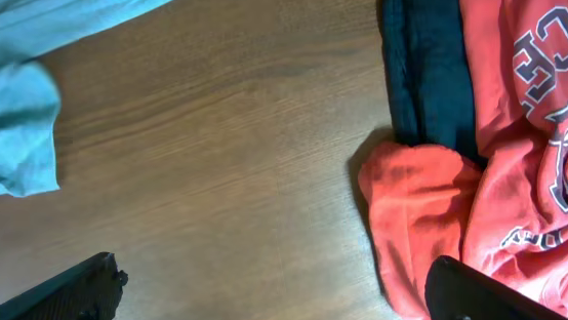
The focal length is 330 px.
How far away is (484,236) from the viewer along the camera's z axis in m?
0.293

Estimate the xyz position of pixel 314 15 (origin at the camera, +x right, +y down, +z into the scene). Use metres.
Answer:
(0.026, -0.126, 0.287)

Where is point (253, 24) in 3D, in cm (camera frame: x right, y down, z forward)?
(-2.6, -11.8, 28.4)

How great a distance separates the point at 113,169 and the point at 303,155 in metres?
0.177

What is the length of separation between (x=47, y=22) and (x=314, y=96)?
23.6 cm

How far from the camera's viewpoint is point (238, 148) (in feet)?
1.009

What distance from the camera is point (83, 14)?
26.7 centimetres

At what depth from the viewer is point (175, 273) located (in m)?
0.331

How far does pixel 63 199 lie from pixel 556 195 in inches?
17.56

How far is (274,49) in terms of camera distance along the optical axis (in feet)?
0.953

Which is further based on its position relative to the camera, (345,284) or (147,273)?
(345,284)

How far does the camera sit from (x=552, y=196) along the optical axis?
0.299m

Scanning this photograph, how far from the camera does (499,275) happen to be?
340 mm

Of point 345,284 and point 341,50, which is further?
point 345,284

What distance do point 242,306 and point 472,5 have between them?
0.352 meters

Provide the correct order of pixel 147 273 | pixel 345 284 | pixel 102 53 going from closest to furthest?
pixel 102 53
pixel 147 273
pixel 345 284

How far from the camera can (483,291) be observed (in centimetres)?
7.4

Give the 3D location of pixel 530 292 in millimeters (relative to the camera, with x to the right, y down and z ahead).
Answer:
(251, 135, 348)

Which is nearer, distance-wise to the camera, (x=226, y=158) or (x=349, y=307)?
(x=226, y=158)

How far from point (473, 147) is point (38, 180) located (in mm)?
397

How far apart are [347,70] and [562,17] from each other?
17.9cm

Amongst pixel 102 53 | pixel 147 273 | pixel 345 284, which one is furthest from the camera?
pixel 345 284

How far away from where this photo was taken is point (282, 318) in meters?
0.354
